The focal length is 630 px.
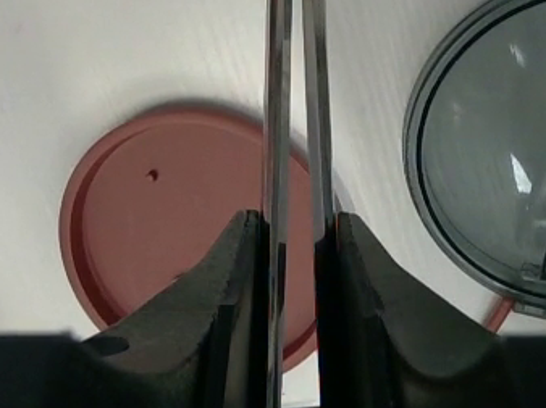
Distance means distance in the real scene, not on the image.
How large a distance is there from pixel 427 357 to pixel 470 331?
0.02 meters

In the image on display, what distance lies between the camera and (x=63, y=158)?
0.33 meters

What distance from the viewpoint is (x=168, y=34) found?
0.919 feet

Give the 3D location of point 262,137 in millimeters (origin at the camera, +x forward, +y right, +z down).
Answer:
(283, -5, -30)

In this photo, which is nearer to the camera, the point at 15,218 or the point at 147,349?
the point at 147,349

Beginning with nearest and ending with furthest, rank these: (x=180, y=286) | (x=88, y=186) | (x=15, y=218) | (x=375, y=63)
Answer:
1. (x=180, y=286)
2. (x=375, y=63)
3. (x=88, y=186)
4. (x=15, y=218)

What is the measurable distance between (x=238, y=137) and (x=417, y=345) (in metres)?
0.22

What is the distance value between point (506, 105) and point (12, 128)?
24.0 centimetres

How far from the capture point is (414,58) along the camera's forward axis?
254 millimetres

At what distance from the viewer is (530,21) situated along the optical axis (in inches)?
8.83

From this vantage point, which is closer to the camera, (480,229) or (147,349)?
(147,349)

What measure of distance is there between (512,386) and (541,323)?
27.4cm

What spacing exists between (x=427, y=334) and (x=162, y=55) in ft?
0.76

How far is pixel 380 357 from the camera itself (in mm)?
80

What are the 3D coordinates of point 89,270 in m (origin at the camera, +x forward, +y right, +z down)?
(0.339, -0.095, 0.034)

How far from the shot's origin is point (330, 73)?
266 millimetres

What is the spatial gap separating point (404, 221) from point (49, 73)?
18.3 centimetres

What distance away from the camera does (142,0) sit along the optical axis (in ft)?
0.91

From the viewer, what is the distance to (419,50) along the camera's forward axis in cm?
25.2

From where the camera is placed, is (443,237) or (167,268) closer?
(443,237)

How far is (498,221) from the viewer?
263mm

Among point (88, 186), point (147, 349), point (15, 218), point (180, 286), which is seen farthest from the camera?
point (15, 218)

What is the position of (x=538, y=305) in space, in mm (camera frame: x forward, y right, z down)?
(278, 118, 45)
